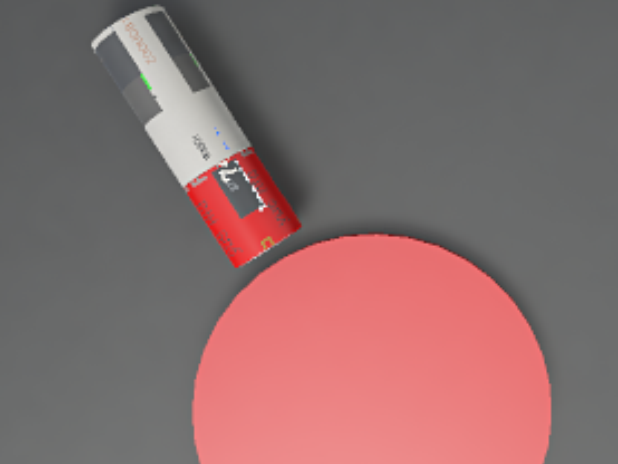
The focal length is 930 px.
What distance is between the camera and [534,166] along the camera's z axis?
255mm

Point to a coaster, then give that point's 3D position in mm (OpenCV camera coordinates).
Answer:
(371, 407), at (18, 49, 265)

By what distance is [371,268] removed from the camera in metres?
0.260

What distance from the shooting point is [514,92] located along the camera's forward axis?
0.832 ft

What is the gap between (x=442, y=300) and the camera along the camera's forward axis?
0.849 ft

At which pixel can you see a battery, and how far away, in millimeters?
(195, 134), 245 millimeters

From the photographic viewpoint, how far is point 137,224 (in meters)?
0.272

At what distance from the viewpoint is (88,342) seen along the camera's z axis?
0.277m
